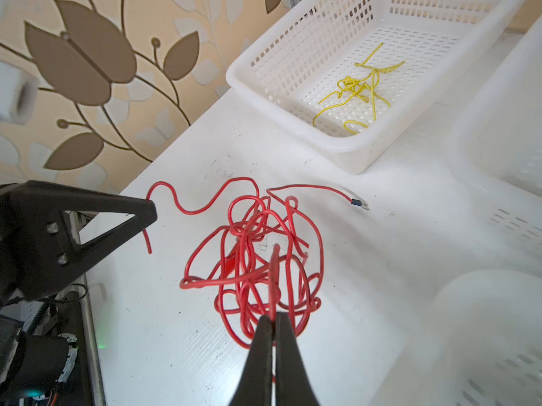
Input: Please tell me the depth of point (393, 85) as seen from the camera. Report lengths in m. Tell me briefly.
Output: Its depth is about 0.338 metres.
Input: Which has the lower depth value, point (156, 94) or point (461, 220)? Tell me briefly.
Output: Point (461, 220), by the look of it.
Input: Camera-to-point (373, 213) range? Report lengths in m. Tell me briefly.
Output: Looks like 0.268 metres.
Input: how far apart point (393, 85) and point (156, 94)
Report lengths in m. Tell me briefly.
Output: Somewhere around 0.477 metres.
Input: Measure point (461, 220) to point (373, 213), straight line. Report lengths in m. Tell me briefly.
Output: Looks like 0.083 metres.
